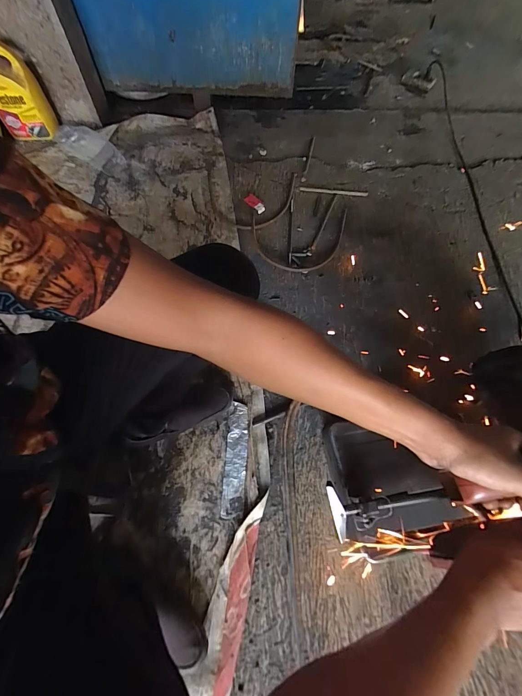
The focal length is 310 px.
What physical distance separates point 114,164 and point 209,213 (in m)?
0.462

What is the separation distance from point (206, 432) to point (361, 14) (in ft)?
7.913

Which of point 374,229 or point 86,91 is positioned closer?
point 374,229

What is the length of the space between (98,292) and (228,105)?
4.526ft

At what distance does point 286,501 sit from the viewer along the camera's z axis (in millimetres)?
622

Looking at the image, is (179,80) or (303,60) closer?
(179,80)

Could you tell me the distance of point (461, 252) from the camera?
95.4cm

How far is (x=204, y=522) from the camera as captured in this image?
0.666 metres

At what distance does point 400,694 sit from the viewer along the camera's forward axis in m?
0.223

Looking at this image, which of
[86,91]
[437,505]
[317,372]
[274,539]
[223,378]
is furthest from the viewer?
[86,91]

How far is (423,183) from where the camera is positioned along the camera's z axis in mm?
1053

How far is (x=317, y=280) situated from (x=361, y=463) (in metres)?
0.503

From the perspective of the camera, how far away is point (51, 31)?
97.1 cm

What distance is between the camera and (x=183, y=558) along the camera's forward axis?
2.090ft

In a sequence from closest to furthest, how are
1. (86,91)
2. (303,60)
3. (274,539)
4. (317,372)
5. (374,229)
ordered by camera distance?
(317,372) → (274,539) → (374,229) → (86,91) → (303,60)

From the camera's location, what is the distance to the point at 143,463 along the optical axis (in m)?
0.710

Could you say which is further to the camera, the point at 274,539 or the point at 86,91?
the point at 86,91

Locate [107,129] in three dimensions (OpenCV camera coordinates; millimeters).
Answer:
(-574, -816, 1095)

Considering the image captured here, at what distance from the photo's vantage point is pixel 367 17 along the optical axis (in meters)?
1.695

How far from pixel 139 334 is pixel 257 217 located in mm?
878

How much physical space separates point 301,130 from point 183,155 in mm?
469

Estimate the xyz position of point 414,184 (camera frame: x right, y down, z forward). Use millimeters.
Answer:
(517, -557, 1046)

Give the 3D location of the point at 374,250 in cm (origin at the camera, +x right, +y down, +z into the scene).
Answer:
(34.6, -30.1, 95.2)
